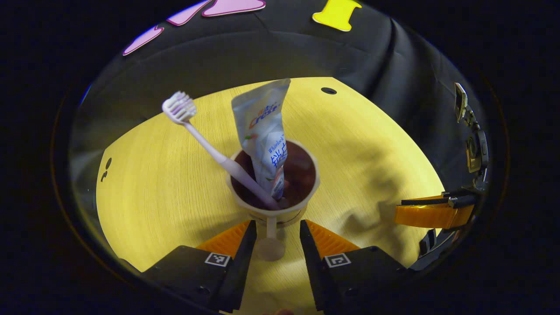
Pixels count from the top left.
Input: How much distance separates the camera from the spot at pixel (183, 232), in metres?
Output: approx. 0.154 metres
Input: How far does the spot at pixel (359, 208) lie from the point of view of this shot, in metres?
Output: approx. 0.186 metres
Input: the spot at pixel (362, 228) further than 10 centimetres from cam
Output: yes
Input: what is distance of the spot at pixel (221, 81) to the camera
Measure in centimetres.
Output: approx. 32.1 centimetres
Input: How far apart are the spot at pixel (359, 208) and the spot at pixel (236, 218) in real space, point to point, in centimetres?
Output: approx. 18.7 centimetres
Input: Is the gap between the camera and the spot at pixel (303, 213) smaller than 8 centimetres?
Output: no
